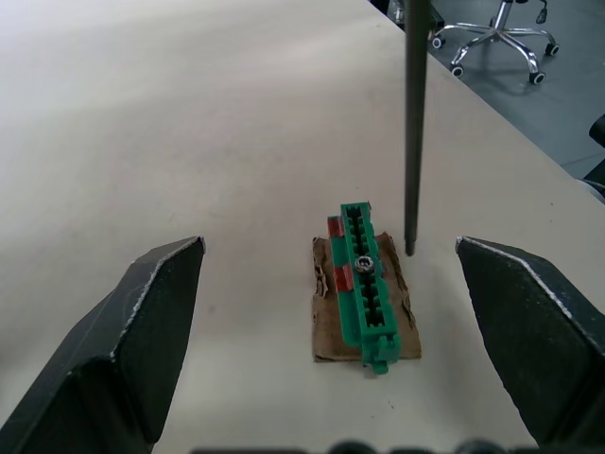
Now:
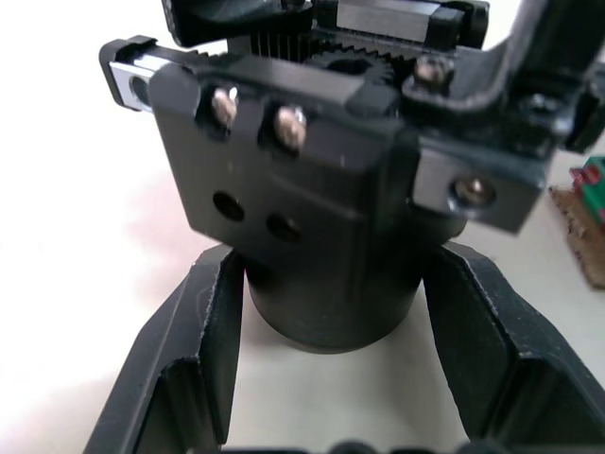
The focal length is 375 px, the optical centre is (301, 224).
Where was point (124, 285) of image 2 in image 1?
out of view
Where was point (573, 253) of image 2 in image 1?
[312, 315]
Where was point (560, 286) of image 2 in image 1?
[284, 360]
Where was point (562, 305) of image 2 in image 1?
[277, 385]
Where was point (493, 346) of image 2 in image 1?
on the gripper
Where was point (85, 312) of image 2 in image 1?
out of view
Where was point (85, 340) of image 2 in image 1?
out of view
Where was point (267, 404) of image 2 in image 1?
out of view
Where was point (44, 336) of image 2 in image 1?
out of view
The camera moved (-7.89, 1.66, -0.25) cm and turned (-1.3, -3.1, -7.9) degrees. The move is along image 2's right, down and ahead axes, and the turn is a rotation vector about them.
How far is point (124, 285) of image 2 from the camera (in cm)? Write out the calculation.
In image 1: out of view, so can't triangulate
Estimated depth: about 10.4 cm
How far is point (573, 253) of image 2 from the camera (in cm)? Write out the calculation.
In image 1: (312, 315)
Lens distortion: small
Without the rotation = (312, 315) rotated by (1.3, 3.1, 7.9) degrees = (320, 308)
Shift in x = 320 - 573 = -253 px
Pixels from centre = 320 - 301 = 19 px
Depth = (focal length * move right - pixels from centre * move ahead) / shift = (375 * (-7.89) - 19 * (-0.25)) / (-253) = (-2958.75 - (-4.75)) / (-253) = -2954 / (-253) = 11.7 cm
